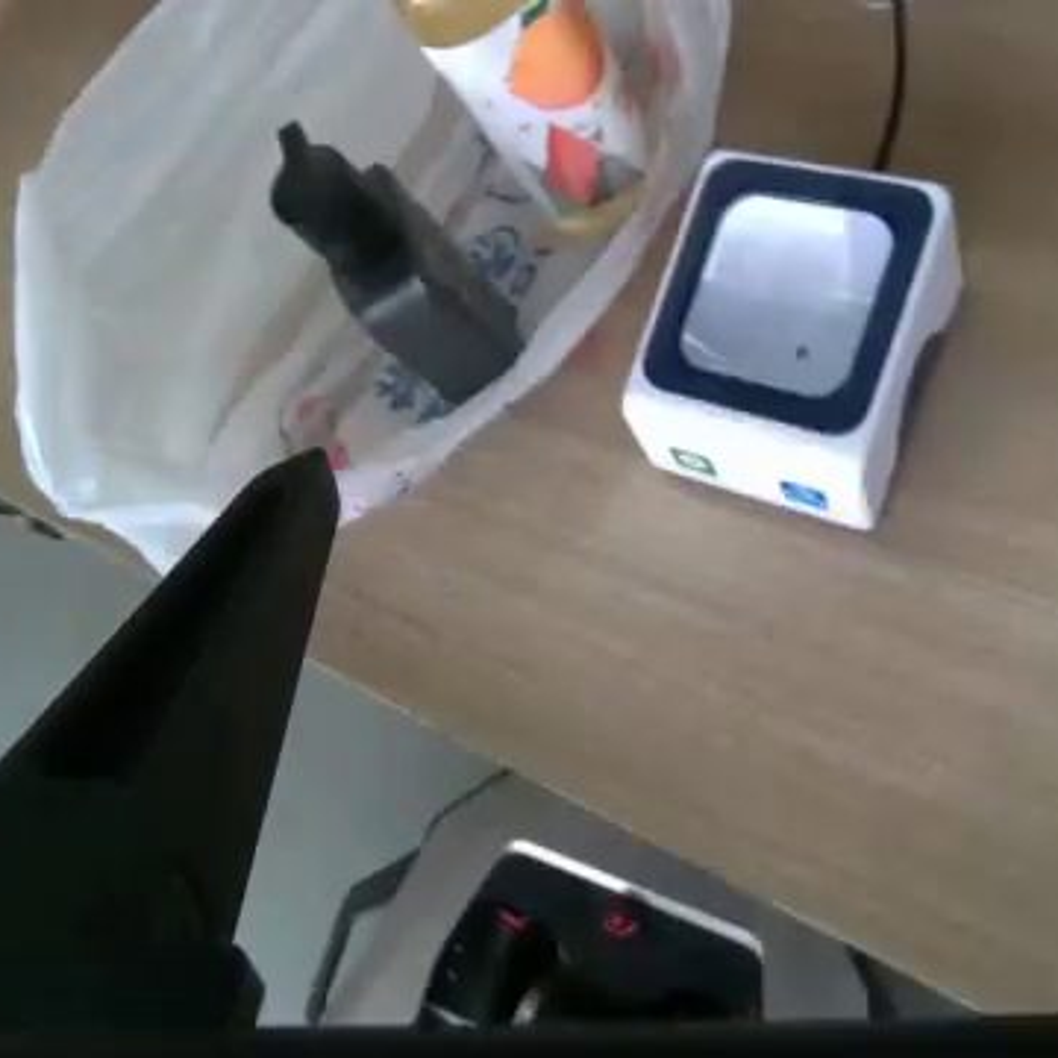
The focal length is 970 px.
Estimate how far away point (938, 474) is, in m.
0.37
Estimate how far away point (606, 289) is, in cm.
39.2
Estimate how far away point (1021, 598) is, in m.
0.34
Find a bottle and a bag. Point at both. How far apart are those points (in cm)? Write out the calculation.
Bottle: pixel (433, 312), depth ≈ 36.0 cm
Bag: pixel (204, 368), depth ≈ 46.1 cm
Difference across the image ≈ 13.1 cm
Depth difference = 46.1 - 36.0 = 10.1 cm
Straight-line distance = √(difference across the image² + depth difference²) = √(13.1² + 10.1²) = 16.5 cm
